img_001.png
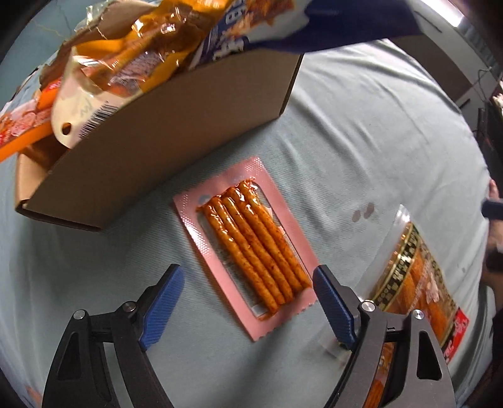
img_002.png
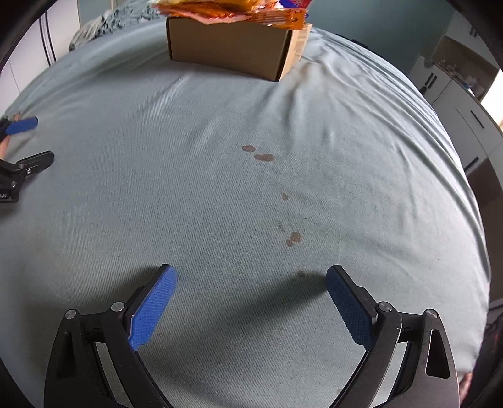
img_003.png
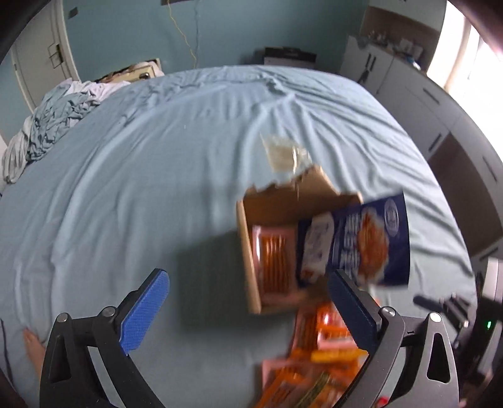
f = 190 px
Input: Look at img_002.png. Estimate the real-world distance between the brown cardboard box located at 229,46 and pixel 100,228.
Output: about 25.3 cm
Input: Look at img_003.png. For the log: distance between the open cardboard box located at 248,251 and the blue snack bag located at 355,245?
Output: about 12.2 cm
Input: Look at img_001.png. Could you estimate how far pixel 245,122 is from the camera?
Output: about 12.4 cm
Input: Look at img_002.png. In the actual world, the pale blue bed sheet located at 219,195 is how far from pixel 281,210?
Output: about 4.2 cm
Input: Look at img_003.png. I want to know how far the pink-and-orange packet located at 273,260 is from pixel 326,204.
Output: about 11.2 cm
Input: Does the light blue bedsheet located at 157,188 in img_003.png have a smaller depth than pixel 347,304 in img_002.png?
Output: no
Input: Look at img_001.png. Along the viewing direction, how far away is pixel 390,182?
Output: about 13.7 cm
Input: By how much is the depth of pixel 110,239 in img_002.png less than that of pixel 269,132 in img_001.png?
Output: 3.8 cm
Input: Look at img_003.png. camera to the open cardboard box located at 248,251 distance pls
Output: about 20.1 cm
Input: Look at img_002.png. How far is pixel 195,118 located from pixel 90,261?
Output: about 15.3 cm
